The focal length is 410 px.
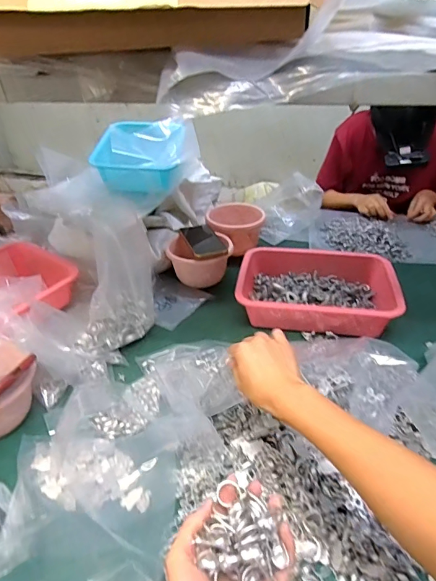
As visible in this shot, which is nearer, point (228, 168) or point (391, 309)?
point (391, 309)

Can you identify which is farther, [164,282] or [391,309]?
[164,282]

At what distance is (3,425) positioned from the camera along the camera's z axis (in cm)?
58.1

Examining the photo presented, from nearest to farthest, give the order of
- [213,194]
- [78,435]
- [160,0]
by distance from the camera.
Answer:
1. [160,0]
2. [78,435]
3. [213,194]

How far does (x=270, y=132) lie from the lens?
7.100 feet

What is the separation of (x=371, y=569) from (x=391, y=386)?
257 millimetres

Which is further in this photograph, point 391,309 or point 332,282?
point 332,282

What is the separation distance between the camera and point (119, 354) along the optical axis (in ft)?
2.40

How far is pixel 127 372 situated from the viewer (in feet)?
2.33

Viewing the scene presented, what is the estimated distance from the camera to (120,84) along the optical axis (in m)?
0.46

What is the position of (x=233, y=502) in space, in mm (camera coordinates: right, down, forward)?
(13, 181, 348)

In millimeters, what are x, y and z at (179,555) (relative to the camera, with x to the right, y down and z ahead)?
(-29, 201, 310)

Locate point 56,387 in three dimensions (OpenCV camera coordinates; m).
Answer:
(-0.267, 0.160, 0.672)

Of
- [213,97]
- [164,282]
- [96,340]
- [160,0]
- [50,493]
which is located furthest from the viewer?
[164,282]

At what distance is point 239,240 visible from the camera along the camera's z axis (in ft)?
3.31

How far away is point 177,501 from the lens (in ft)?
1.65

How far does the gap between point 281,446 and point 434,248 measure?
80.2 cm

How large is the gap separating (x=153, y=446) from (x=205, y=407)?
0.294 feet

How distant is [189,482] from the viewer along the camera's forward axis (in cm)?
52.7

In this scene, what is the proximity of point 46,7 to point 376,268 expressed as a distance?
2.447 feet

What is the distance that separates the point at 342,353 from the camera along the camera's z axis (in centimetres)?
65.3

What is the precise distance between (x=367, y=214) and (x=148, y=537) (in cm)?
106.8

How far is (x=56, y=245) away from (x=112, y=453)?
21.46 inches
